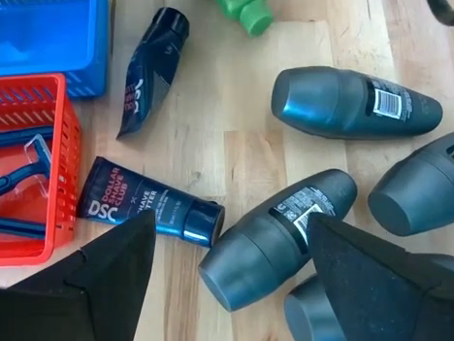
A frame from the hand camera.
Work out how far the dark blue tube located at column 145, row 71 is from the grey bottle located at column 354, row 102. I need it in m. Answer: It comes to 0.136 m.
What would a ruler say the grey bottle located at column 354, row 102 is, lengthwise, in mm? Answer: That's around 115 mm.
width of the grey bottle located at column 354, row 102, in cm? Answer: 4.3 cm wide.
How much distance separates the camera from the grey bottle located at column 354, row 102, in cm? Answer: It's 19.3 cm away.
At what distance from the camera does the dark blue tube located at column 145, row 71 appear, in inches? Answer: The depth is 8.4 in.
